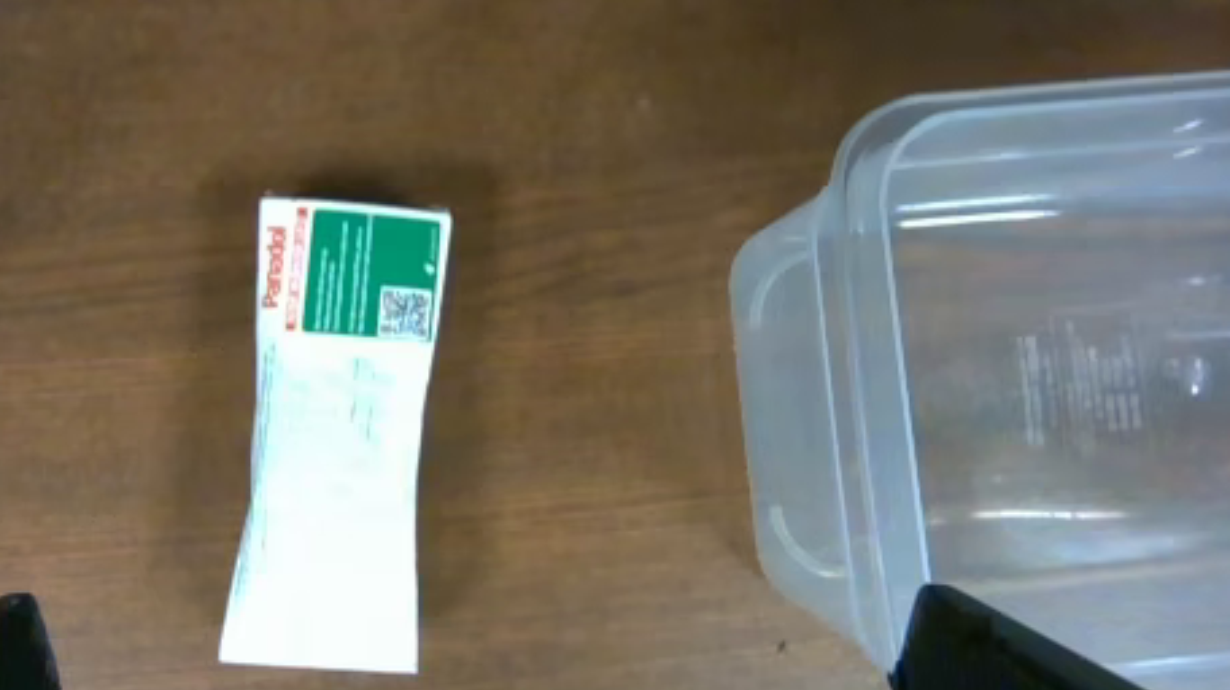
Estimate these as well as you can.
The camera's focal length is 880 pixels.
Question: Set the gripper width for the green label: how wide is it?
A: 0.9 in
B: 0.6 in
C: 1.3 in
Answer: C

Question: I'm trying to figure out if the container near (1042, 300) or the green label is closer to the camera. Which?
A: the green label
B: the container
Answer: A

